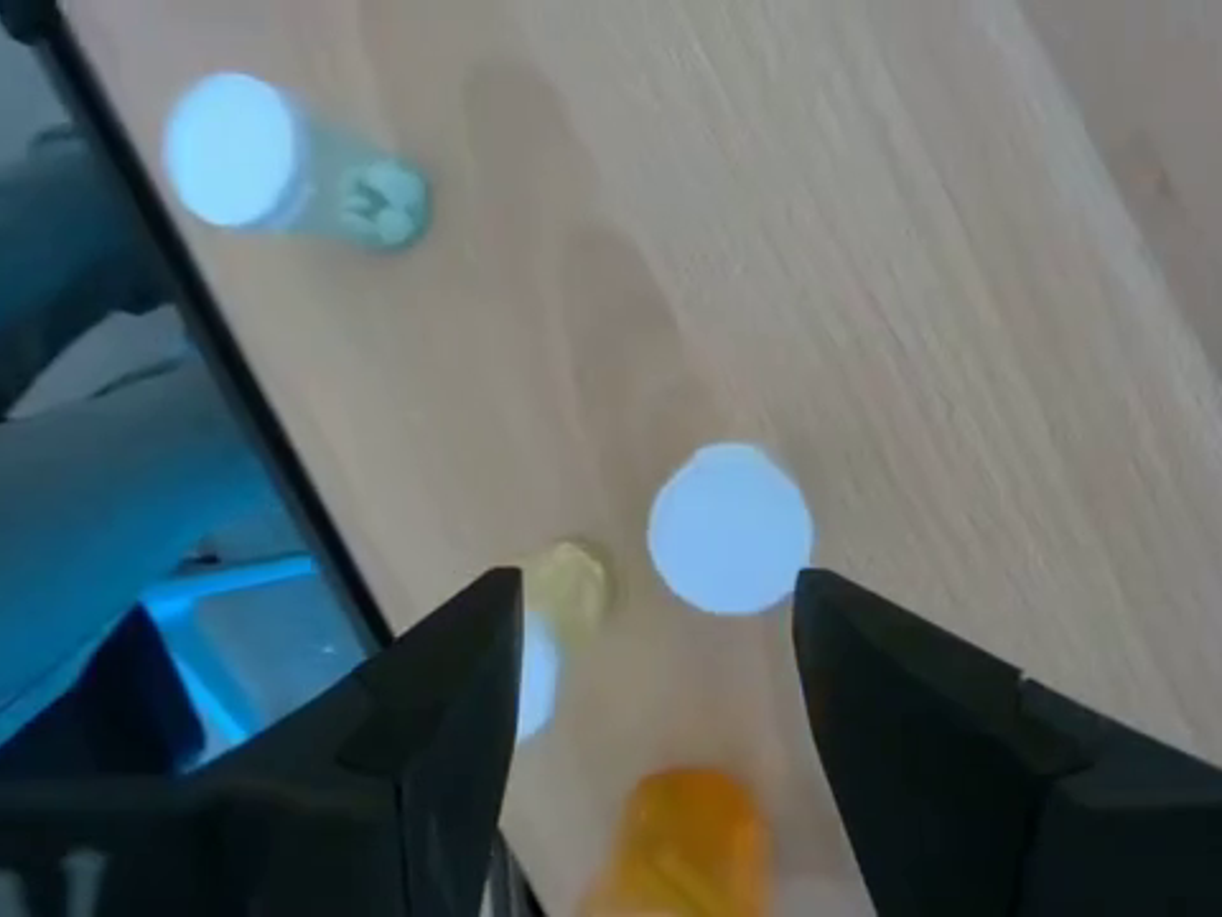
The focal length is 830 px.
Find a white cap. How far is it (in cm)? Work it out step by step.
Position in the image: (235, 136)
Edges: (203, 217), (261, 81)
Apparent size = sqrt((261 - 203)**2 + (217 - 81)**2) = 148 px
True size ~ 2.6 cm
Distance = focal length * true size / apparent size = 830 * 2.6 / 148 = 14.6 cm
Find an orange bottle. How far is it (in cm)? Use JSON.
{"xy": [688, 869], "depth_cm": 17.8}
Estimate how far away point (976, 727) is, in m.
0.070
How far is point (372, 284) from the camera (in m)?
0.209
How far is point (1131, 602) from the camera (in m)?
0.178
